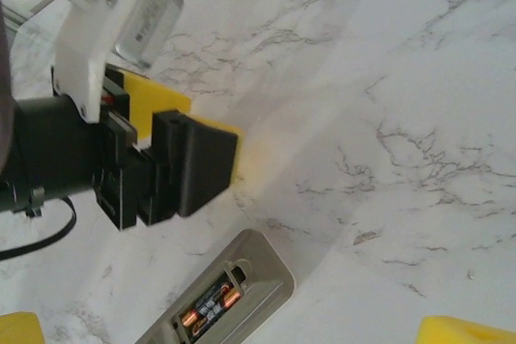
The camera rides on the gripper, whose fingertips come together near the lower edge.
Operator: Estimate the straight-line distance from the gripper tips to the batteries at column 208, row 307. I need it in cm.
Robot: 13.6
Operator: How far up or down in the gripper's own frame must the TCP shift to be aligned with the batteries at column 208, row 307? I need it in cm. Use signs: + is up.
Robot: -8.7
